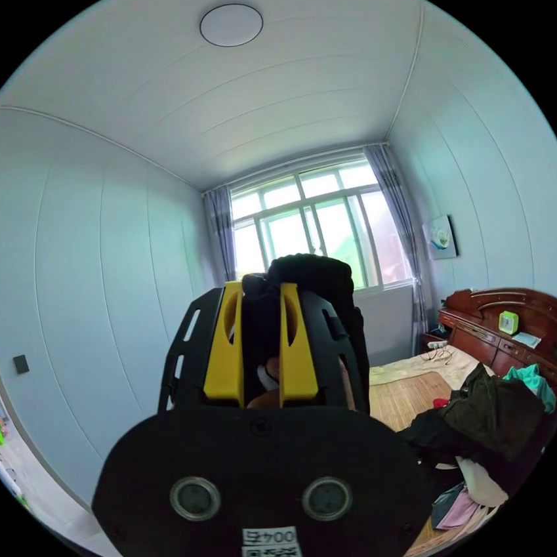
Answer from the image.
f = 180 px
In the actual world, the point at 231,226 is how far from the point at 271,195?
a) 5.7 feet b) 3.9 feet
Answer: b
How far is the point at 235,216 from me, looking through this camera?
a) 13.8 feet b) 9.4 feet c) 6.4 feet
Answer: a
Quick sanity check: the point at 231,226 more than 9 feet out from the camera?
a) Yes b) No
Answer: a
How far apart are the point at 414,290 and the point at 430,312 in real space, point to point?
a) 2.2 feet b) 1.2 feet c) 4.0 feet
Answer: a
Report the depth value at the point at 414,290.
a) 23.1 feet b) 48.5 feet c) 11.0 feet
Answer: c
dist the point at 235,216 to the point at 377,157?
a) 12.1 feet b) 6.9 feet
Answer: a
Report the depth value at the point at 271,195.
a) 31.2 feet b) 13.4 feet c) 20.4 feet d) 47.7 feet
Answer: b
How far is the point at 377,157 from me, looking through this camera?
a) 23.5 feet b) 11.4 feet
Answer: b
